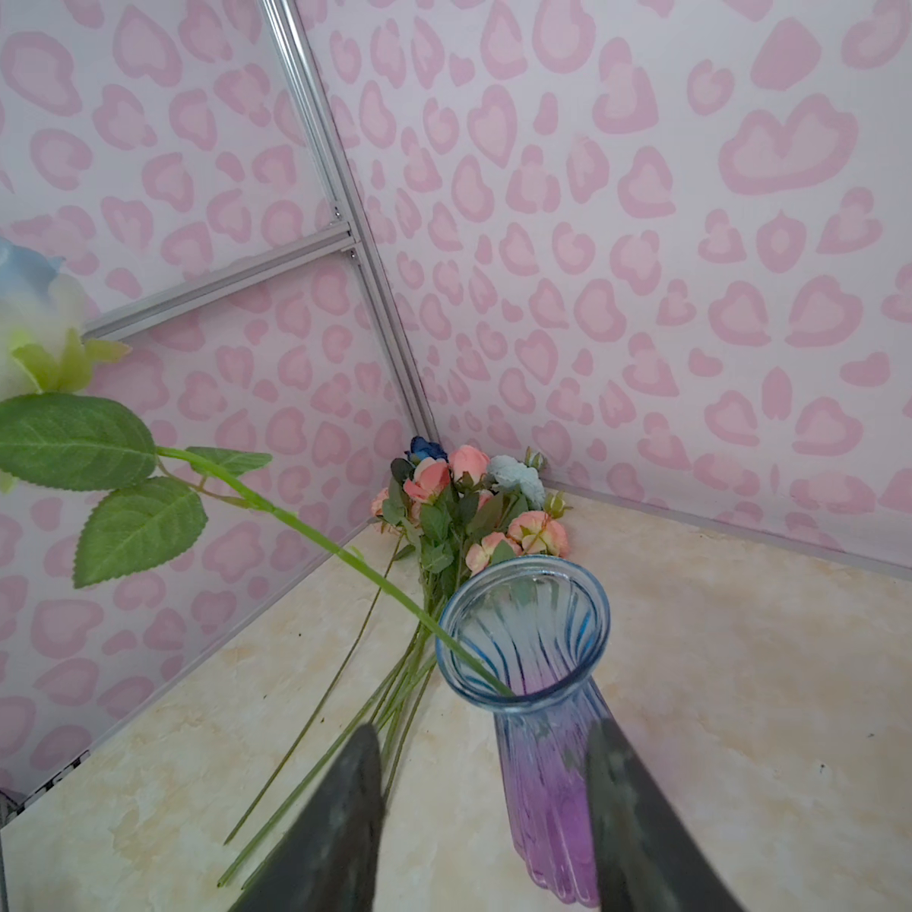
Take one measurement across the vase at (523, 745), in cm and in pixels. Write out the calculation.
True size ≈ 20.0 cm
Edge pixels: (522, 557), (524, 861)
Apparent size = √((524 − 522)² + (861 − 557)²) = 304 px
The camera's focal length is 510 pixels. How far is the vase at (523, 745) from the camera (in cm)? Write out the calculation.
Depth = focal length × true size ÷ apparent size = 510 × 20.0 ÷ 304 = 33.6 cm
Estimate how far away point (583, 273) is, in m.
0.606
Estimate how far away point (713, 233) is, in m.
0.492
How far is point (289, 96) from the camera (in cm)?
72.8
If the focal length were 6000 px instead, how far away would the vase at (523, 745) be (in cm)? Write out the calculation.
Depth = focal length × true size ÷ apparent size = 6000 × 20.0 ÷ 304 = 394.7 cm
